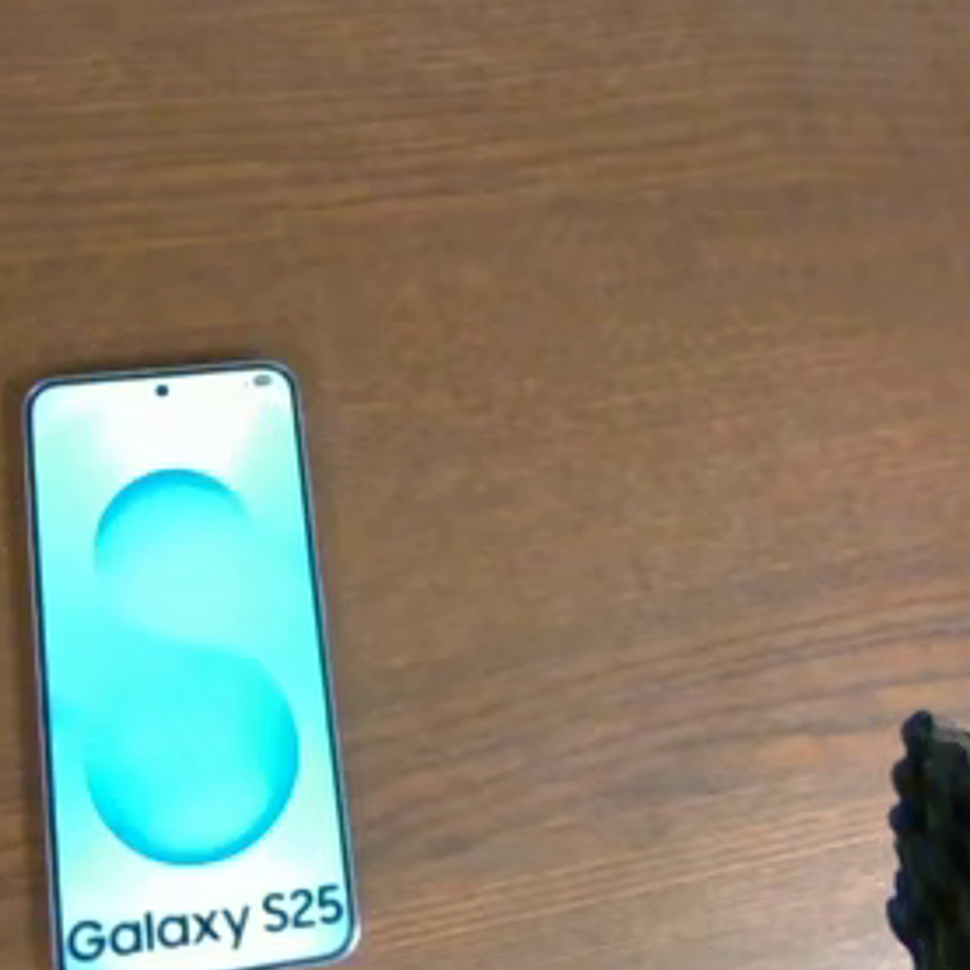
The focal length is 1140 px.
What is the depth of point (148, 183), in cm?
31.7
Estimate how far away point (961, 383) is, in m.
0.339
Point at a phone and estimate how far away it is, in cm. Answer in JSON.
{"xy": [197, 807], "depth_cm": 26.8}
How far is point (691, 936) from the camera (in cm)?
28.5
